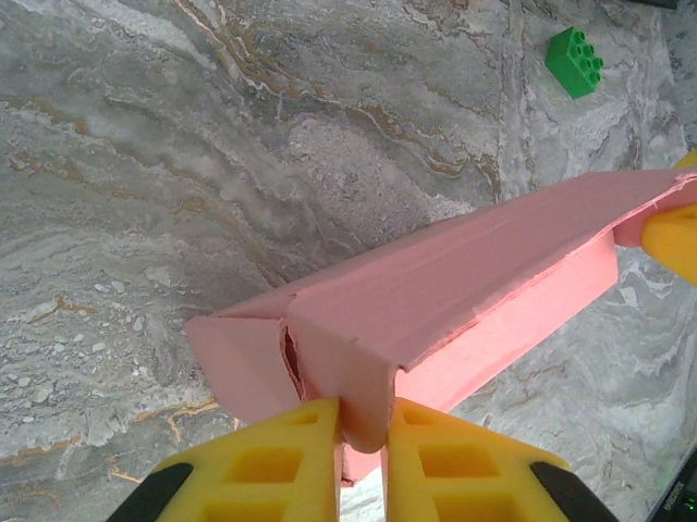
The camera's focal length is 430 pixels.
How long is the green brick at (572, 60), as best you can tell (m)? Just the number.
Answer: 0.055
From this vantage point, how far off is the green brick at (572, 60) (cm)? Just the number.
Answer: 34.2
